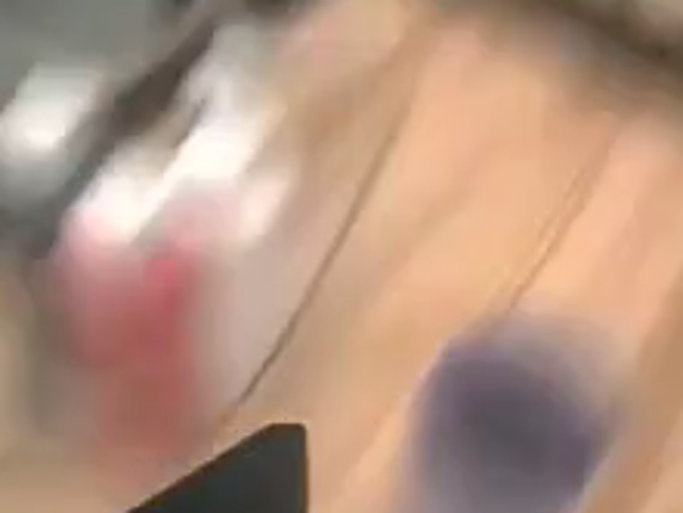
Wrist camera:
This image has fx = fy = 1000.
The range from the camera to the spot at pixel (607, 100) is 0.699 m.
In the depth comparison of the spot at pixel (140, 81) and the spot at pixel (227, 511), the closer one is the spot at pixel (227, 511).
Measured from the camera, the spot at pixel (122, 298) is 0.359 m away.
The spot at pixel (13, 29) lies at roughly 1.951 m from the camera.
